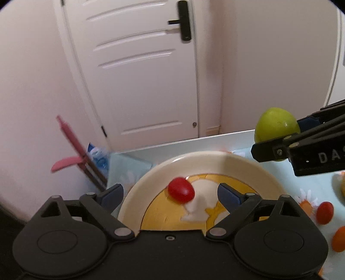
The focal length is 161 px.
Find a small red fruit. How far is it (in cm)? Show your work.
Location: (181, 190)
Edges: (170, 196), (191, 185)
Size in the image = √((191 − 170)² + (196 − 185)²) = 24 px
Real size ≈ 3.0 cm
Distance from the camera = focal length × real size ÷ size in the image = 161 × 3.0 ÷ 24 = 20.1 cm
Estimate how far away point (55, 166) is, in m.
0.337
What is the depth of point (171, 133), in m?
1.341
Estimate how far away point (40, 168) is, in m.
0.519
